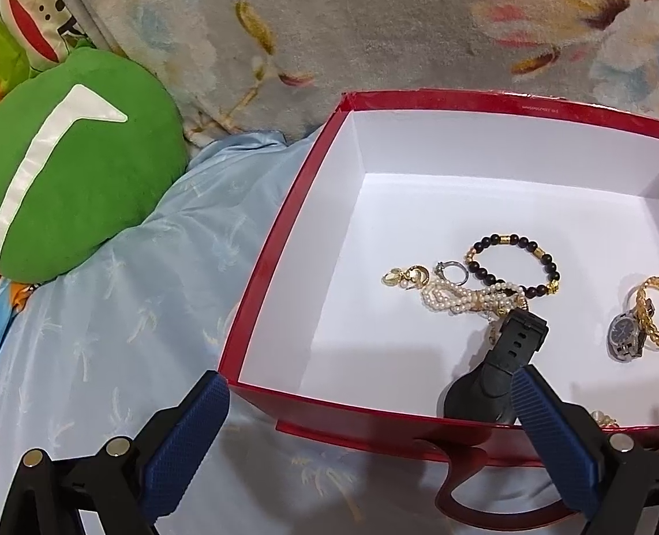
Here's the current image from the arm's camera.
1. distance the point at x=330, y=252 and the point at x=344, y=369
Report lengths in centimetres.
That's roughly 8.7 cm.
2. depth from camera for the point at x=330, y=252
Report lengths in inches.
10.4 in from the camera.
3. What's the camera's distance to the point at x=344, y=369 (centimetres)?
That's 22.6 cm.
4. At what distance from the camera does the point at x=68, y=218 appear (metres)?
The point at x=68, y=218 sits about 0.347 m away.
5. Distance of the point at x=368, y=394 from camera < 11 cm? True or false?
False.
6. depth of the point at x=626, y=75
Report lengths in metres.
Estimated at 0.237 m.
